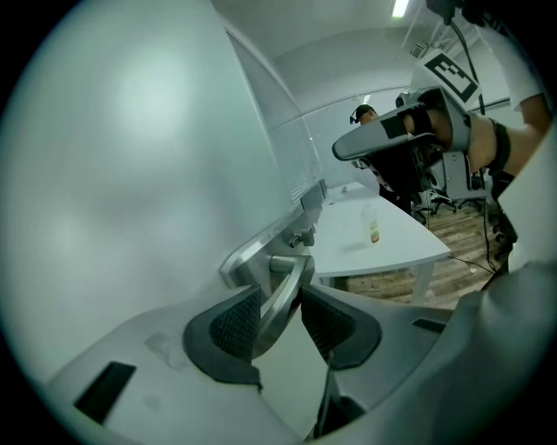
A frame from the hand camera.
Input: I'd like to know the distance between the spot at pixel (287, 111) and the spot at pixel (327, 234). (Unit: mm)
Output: 1271
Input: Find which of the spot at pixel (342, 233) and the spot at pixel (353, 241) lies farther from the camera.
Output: spot at pixel (342, 233)
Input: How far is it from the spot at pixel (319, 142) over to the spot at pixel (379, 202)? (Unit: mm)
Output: 1919
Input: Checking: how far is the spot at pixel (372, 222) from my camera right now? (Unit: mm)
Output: 455
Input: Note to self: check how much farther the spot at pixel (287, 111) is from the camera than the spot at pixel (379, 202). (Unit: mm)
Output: 208
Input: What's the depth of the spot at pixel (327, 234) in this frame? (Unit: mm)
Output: 749
